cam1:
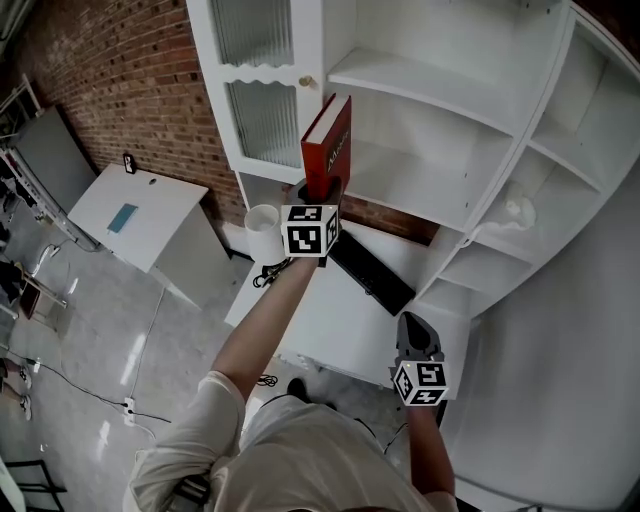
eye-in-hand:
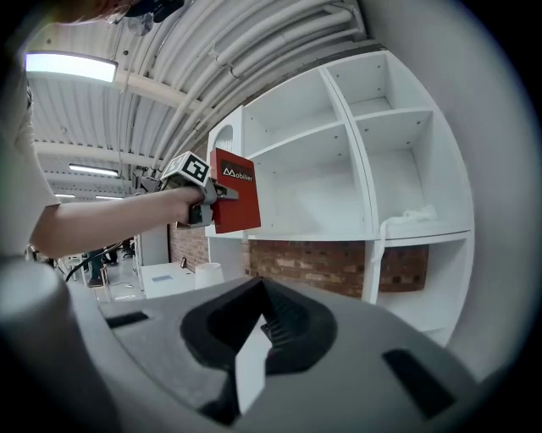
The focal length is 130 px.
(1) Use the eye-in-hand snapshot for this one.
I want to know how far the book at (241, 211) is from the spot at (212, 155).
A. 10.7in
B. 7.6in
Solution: B. 7.6in
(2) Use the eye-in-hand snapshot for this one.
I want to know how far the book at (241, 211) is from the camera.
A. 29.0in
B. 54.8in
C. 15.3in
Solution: C. 15.3in
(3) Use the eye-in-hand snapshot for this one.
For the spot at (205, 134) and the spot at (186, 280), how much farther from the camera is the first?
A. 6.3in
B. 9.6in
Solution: B. 9.6in
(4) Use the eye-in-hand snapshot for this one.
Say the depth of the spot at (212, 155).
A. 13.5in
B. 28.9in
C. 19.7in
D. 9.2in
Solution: A. 13.5in
